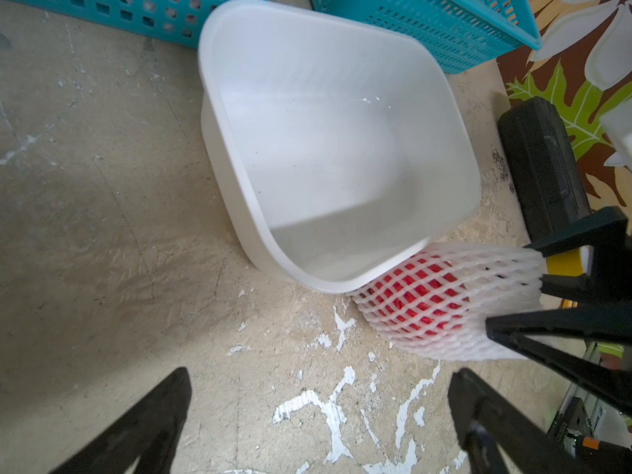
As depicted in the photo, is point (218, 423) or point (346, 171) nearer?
point (218, 423)

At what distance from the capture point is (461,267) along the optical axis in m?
0.170

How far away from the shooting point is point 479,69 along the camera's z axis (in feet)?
1.643

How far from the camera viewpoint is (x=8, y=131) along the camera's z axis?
0.439ft

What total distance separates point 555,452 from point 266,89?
0.772ft

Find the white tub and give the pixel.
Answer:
(208,123)

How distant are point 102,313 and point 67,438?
0.052 metres

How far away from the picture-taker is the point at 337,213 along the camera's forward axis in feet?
0.766

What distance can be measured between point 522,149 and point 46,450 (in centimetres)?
62.9

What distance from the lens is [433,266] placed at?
179mm

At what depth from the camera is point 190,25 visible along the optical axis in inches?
6.57

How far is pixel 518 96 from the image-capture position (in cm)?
59.9

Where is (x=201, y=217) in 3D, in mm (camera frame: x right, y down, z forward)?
(-74, -12, 175)

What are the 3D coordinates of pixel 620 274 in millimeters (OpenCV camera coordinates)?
(191, 22, 161)

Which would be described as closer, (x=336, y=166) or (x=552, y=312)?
(x=552, y=312)

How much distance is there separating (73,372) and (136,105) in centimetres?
14.2

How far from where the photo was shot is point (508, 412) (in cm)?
7.1

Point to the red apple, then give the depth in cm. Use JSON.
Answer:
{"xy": [417, 287], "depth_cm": 17.9}

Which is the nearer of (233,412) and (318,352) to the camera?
(233,412)
